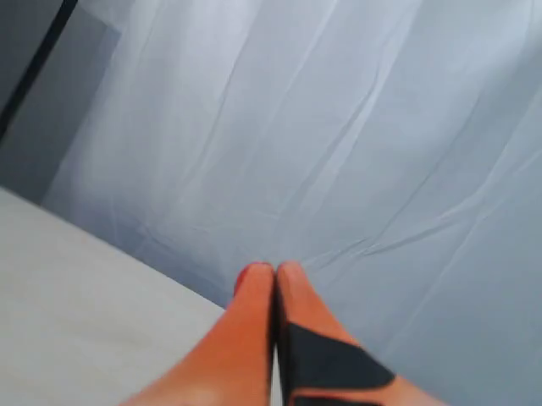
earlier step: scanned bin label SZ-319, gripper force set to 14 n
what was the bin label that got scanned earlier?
SZ-319

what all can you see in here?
an orange and black gripper, a bit of something red by its tip, a pale flat surface, a pale grey hanging sheet and a dark strip in the top left corner.

Does the pale curtain at (x=339, y=127) sit beyond the 2000 millimetres mark from the camera? Write 1 for yes and 0 for no.
0

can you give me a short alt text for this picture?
a tilted, blurry view of an orange and black gripper over a pale surface, with a hanging pale grey sheet behind it.

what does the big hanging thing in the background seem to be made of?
it looks like a thin fabric or plastic sheet with creases in it.

